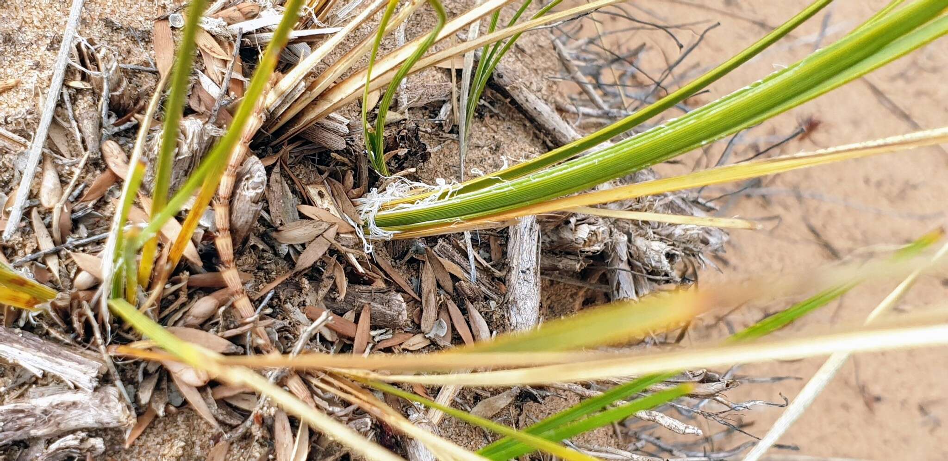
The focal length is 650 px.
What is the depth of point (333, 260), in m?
0.295
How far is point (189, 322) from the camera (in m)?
0.244
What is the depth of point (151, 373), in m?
0.237
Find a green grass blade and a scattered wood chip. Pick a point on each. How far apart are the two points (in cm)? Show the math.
Green grass blade: at (826, 295), depth ≈ 21.5 cm
Scattered wood chip: at (379, 302), depth ≈ 30.0 cm
Difference in the image plane ≈ 16.2 cm
Depth difference = 30.0 - 21.5 = 8.5 cm
Straight-line distance = √(difference in the image plane² + depth difference²) = √(16.2² + 8.5²) = 18.3 cm
